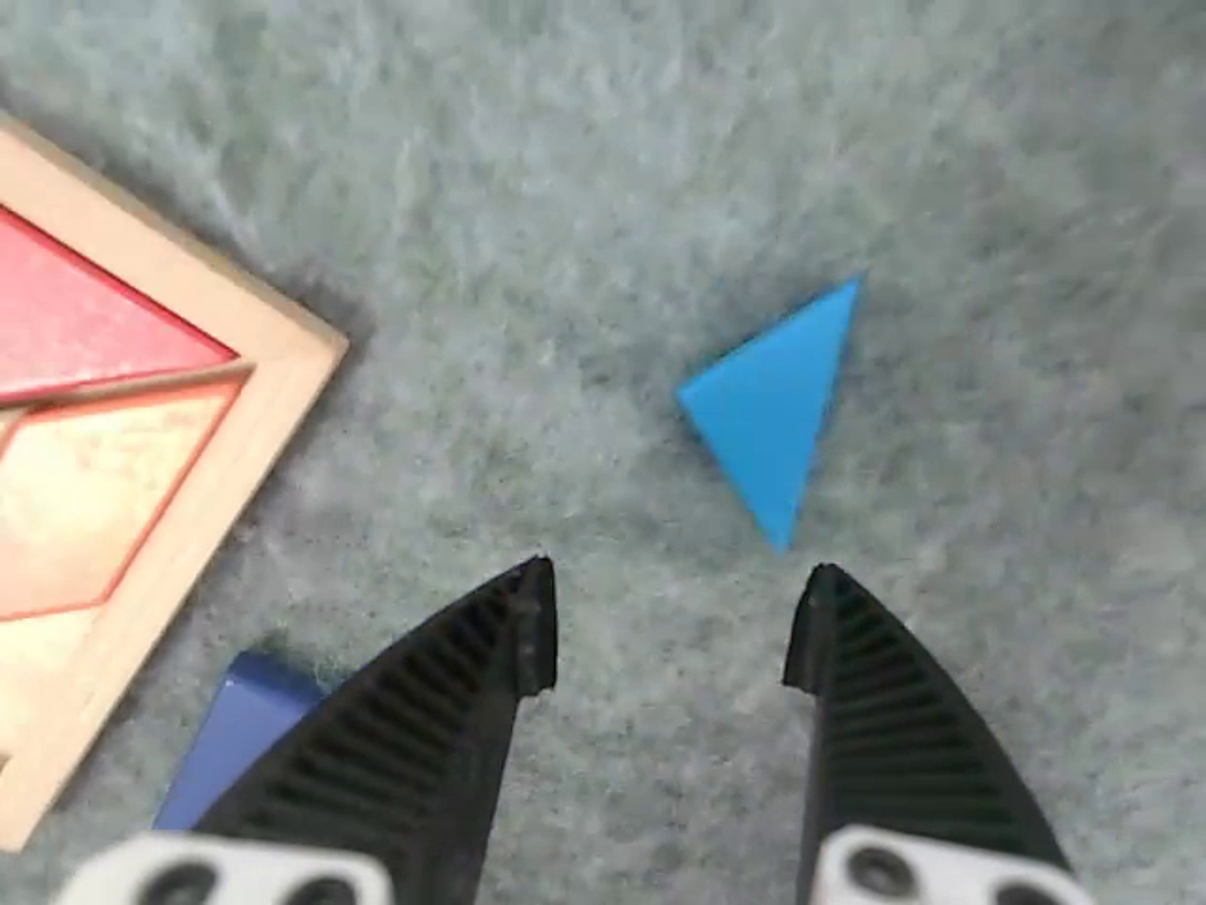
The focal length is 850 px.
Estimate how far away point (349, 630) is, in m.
0.16
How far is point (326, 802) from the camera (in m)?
0.08
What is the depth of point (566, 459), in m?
0.15
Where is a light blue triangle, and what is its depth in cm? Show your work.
Location: (773, 404)
Edges: (695, 376), (823, 415)
Size in pixels = √((823 - 695)² + (415 - 376)²) = 134 px
Actual size ≈ 2.3 cm
Depth = focal length · actual size / size in pixels = 850 · 2.3 / 134 = 14.6 cm
